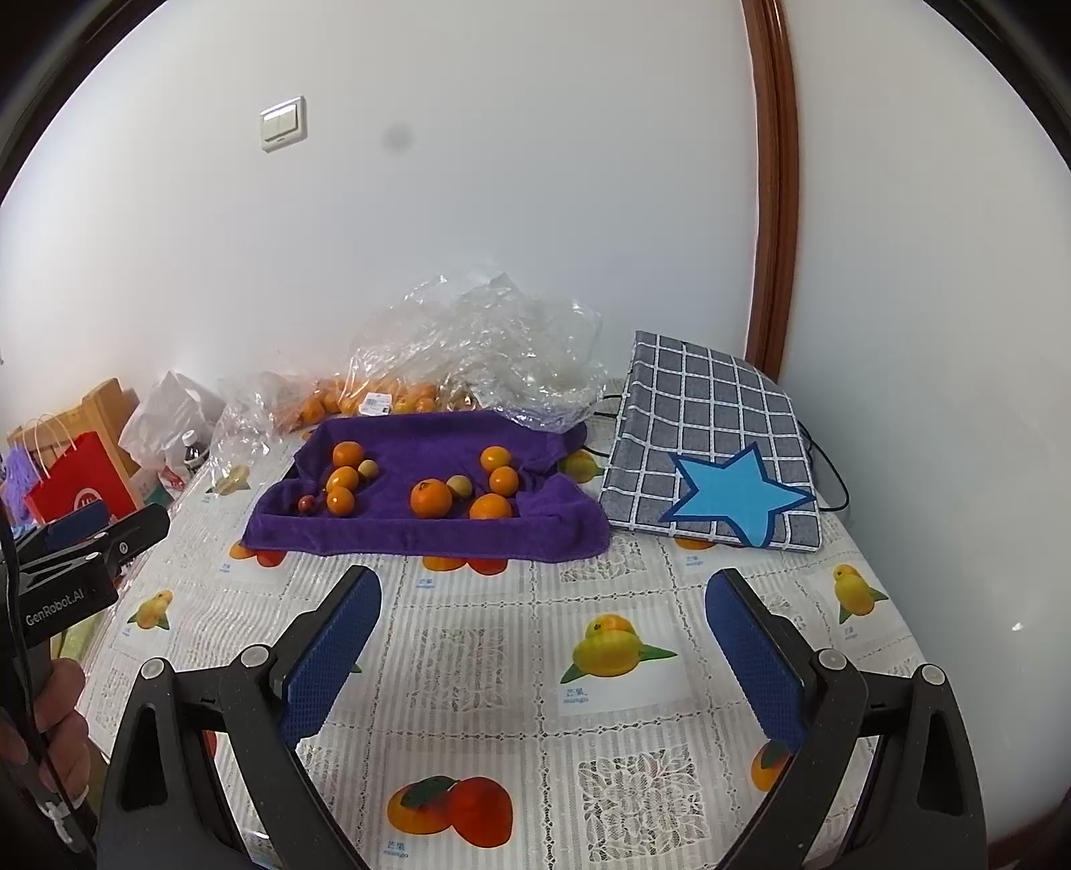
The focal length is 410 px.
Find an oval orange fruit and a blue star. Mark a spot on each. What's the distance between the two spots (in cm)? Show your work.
Oval orange fruit: pixel (429, 500), depth ≈ 39.8 cm
Blue star: pixel (734, 490), depth ≈ 40.3 cm
Difference across the image ≈ 31.6 cm
Depth difference = 40.3 − 39.8 = 0.5 cm
Distance = √(difference across the image² + depth difference²) = √(31.6² + 0.5²) = 31.6 cm
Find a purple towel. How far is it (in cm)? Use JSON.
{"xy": [559, 524], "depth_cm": 36.5}
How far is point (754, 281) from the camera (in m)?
0.614
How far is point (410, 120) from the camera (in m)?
0.451
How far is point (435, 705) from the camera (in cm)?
25.3
